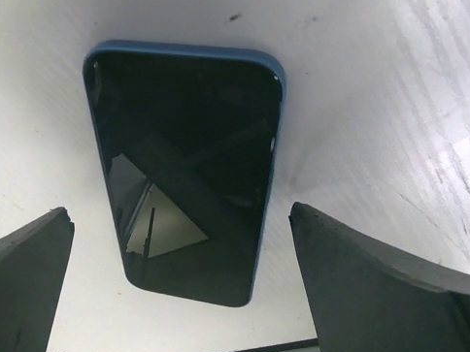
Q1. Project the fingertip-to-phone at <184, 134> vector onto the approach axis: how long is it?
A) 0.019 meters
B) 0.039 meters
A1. A

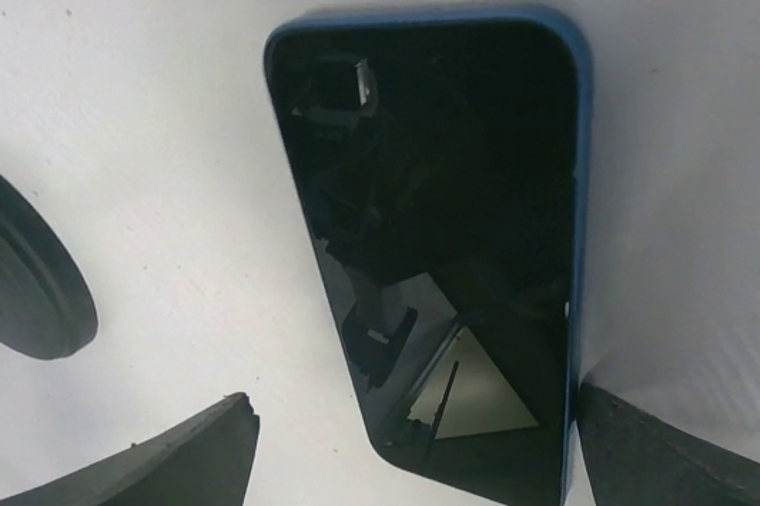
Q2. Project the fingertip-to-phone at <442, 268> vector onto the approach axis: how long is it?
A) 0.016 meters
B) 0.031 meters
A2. A

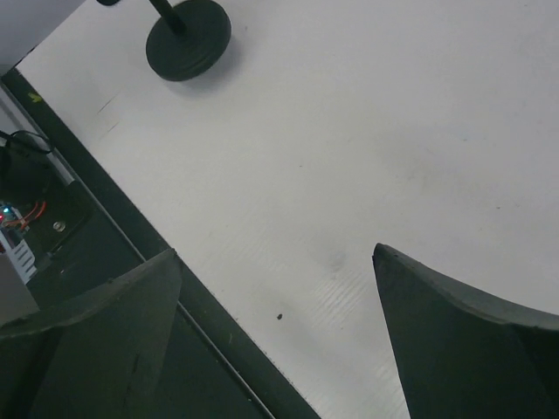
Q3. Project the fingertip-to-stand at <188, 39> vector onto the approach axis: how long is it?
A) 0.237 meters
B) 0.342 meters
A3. B

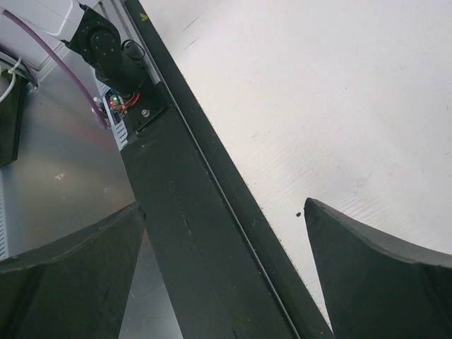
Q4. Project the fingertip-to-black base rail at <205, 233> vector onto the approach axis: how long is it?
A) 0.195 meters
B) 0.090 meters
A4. B

